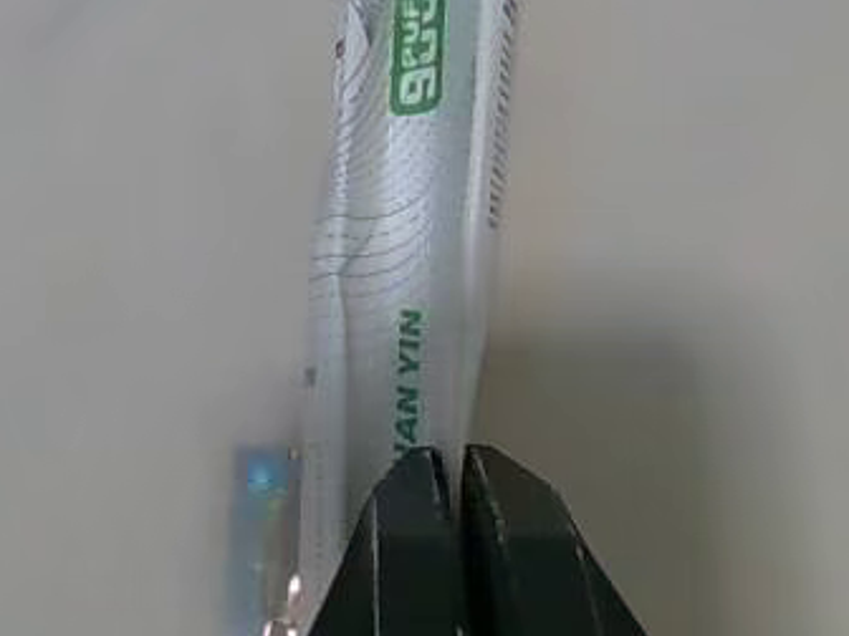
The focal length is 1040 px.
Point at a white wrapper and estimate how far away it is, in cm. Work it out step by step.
Location: (405, 238)
Edges: (326, 191), (500, 208)
Size in the image = √((500 − 326)² + (208 − 191)²) = 175 px
Real size ≈ 2.1 cm
Depth = focal length × real size / size in the image = 1040 × 2.1 / 175 = 12.5 cm
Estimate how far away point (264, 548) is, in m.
0.116
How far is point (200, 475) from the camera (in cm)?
12.1
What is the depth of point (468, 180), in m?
0.116
